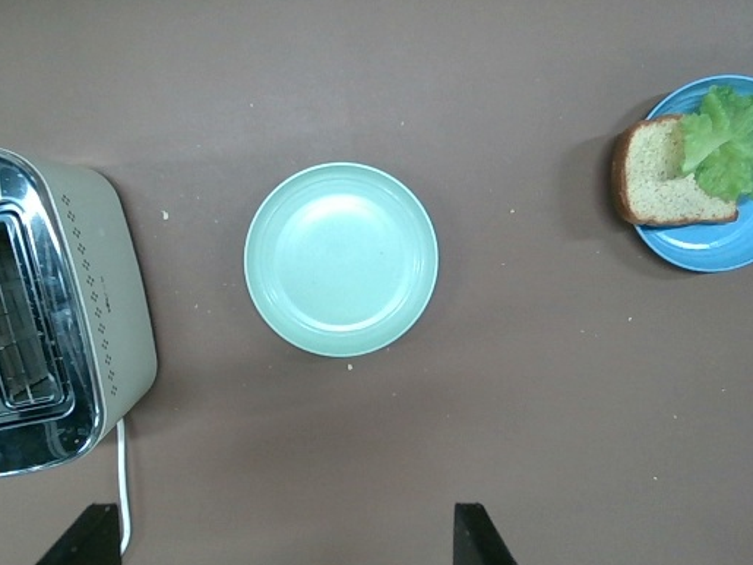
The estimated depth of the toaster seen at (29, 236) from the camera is 0.413 m.
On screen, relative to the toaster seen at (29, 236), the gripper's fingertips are lower.
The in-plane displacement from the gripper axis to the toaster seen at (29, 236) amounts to 0.207 m left and 0.087 m up.
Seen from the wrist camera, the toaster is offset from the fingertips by 0.207 m left.
